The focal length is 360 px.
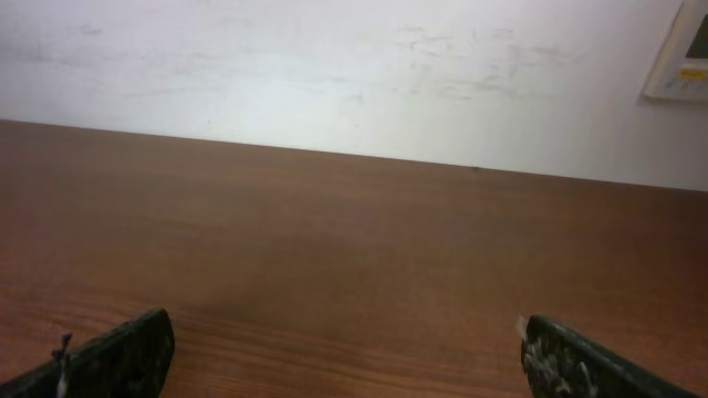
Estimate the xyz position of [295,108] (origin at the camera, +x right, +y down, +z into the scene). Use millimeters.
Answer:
(-93, -150, 605)

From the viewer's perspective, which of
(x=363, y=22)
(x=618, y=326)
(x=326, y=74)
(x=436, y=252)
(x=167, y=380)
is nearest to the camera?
(x=167, y=380)

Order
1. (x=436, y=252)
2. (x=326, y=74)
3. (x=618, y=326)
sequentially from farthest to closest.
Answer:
(x=326, y=74) → (x=436, y=252) → (x=618, y=326)

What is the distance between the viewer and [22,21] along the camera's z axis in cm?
59.7

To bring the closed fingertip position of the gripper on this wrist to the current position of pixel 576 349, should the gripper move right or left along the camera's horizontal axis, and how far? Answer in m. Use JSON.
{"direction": "right", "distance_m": 0.047}

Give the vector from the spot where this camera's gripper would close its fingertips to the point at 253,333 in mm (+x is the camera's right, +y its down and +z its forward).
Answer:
(-80, 77, 200)

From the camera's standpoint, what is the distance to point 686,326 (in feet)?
1.06

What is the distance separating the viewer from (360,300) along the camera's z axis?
0.33 meters

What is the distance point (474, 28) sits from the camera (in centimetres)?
50.9

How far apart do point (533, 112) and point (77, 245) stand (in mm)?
628

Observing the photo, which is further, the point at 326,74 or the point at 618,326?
the point at 326,74

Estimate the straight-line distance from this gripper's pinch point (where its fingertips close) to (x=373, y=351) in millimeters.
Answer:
211

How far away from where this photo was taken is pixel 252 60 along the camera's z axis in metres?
0.57

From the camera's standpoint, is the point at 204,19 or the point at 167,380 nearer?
the point at 167,380

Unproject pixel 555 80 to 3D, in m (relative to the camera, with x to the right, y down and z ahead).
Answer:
(0.303, -0.175, 0.527)

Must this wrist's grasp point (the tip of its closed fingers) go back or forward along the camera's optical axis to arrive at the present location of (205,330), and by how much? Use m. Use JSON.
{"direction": "forward", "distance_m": 0.200}

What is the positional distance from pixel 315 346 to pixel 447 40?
0.45 metres

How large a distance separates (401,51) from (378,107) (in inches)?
3.62

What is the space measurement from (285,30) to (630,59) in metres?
0.50

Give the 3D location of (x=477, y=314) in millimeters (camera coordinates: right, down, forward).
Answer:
(114, 105, 324)

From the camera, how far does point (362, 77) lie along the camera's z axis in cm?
56.5

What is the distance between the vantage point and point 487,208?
490 millimetres

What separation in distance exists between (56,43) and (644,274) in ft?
3.01

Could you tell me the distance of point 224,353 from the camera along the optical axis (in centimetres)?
27.7

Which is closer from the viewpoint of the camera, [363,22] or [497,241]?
[497,241]

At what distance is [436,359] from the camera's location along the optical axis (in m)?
0.28

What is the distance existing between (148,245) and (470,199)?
1.348 feet
